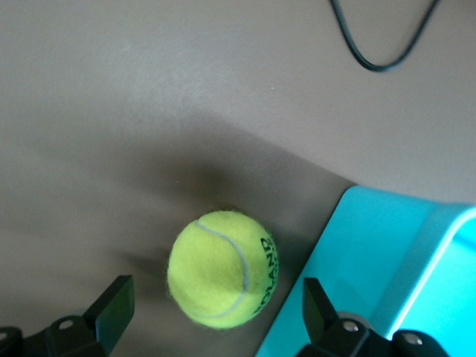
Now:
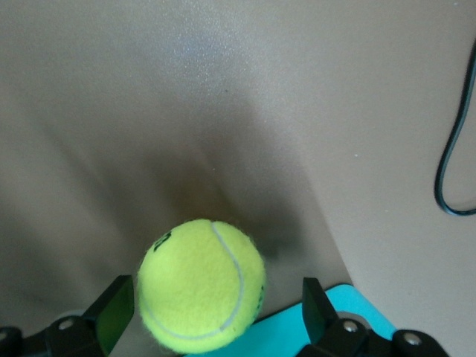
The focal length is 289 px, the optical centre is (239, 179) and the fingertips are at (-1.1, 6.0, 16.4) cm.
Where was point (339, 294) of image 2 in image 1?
[348, 199]
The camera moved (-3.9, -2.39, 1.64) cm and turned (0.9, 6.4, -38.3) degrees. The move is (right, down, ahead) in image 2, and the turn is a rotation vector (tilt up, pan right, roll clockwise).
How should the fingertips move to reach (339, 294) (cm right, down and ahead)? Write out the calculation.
Match in image 1: (348, 199)
Lens distortion: small
Corrected for the turn = (348, 199) rotated by (-0.9, -6.4, 38.3) degrees = (279, 254)
Disparity in x = 279 - 339 = -60 px
Pixels from centre = 279 - 239 = 40 px
Depth = (focal length * move right - pixels from centre * move ahead) / disparity = (289 * (-3.9) - 40 * 1.64) / (-60) = (-1127.1 - 65.6) / (-60) = -1192.7 / (-60) = 19.9 cm
Right of the camera ≈ 7.0 cm
Down from the camera ≈ 8.1 cm
Offset = (right, down, depth) - fingertips = (7.0, 8.1, 19.9) - (-1.1, 6.0, 16.4) = (8.1, 2.1, 3.5) cm
Would the fingertips close on that exact spot? no
